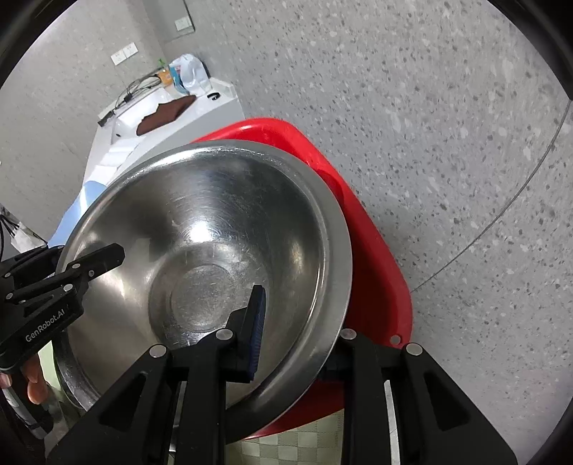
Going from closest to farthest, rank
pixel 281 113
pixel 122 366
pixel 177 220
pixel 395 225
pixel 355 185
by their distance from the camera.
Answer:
pixel 122 366, pixel 177 220, pixel 395 225, pixel 355 185, pixel 281 113

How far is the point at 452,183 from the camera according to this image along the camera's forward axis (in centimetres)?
18.7

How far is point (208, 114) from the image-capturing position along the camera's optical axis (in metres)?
0.533

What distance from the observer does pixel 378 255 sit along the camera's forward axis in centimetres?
10.0

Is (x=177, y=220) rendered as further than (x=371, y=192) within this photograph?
No

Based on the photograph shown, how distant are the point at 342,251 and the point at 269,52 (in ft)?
1.304

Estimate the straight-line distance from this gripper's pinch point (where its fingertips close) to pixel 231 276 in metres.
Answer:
0.058

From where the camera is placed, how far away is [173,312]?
163 millimetres

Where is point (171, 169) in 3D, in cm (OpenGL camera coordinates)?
(-8.7, 5.4, -15.5)

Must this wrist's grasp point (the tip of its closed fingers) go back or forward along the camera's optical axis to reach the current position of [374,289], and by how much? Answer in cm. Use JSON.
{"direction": "back", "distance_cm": 2.9}

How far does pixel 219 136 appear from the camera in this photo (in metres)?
0.179

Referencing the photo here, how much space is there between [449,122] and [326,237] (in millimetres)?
190

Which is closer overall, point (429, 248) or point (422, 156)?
point (422, 156)

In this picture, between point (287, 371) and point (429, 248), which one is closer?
point (287, 371)

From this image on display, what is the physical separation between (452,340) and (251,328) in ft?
1.599

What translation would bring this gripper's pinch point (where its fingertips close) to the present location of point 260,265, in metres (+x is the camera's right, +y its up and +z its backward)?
(-0.016, 0.015, -0.033)

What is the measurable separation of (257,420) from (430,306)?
17.22 inches

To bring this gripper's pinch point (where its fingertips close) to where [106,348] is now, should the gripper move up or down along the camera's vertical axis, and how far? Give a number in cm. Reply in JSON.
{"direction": "down", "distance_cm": 4.9}

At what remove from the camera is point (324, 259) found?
0.087 metres

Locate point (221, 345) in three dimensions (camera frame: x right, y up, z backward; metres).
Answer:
(-0.021, -0.039, -0.070)

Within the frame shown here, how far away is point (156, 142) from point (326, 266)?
24.67 inches

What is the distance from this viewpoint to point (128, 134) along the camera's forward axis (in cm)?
60.2

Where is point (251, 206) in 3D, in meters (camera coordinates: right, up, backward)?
(-0.021, 0.021, -0.154)

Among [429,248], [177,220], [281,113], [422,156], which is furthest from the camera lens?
[281,113]

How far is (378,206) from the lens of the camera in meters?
0.348

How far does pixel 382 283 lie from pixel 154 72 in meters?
1.716

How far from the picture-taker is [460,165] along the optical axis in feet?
0.535
